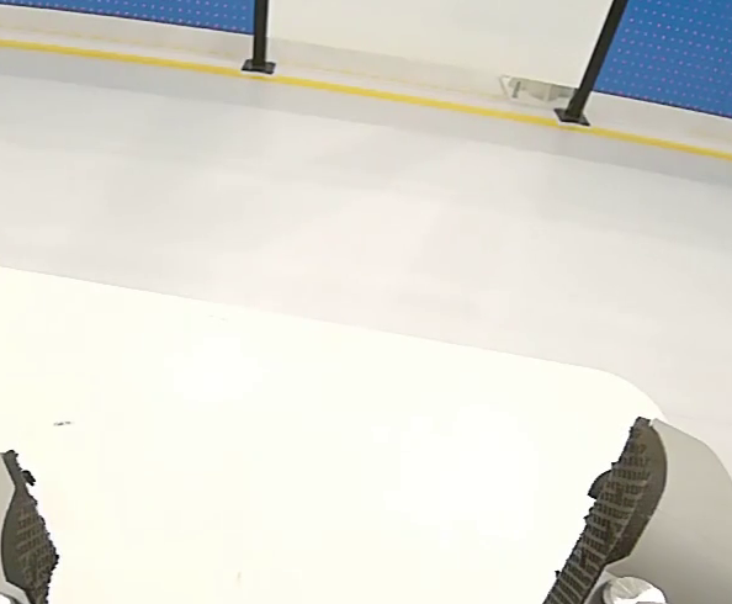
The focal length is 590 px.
<question>Range to the spot at <203, 252> in m? A rough figure will do. Return JSON.</question>
<answer>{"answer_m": 1.6}</answer>
<question>Between the spot at <346, 386> and the spot at <78, 31>, what's closest to the camera? Return JSON.</question>
<answer>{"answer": "spot at <346, 386>"}</answer>
<question>distance the spot at <635, 4> and the spot at <203, 252>
(in m) A rough figure will do. Return JSON.</question>
<answer>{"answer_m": 2.0}</answer>
